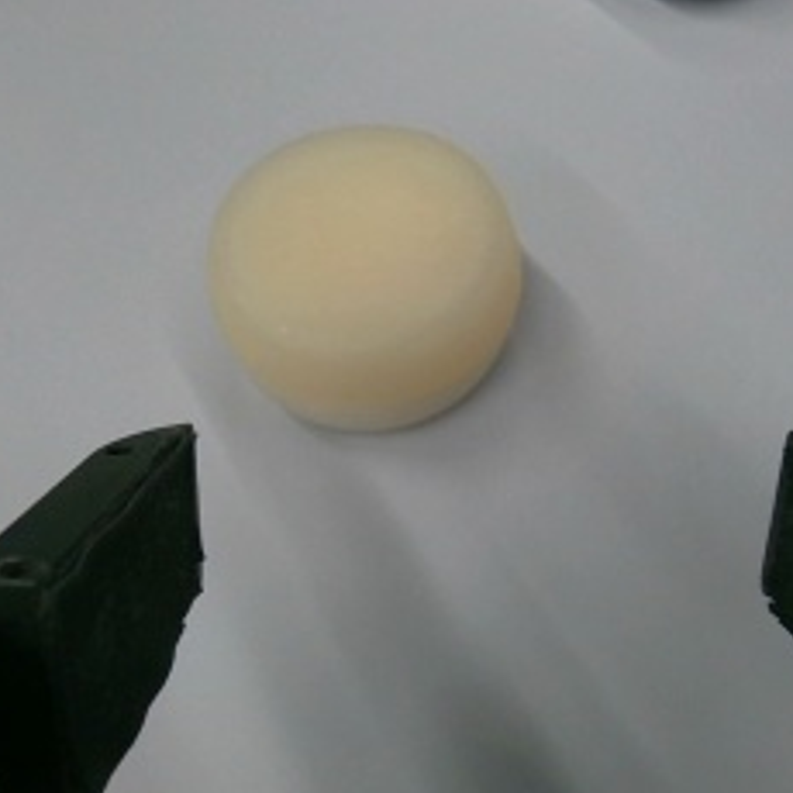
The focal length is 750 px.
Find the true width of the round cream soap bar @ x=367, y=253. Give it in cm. 6.3 centimetres.
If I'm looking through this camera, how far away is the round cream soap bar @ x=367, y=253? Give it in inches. 5.8 inches.
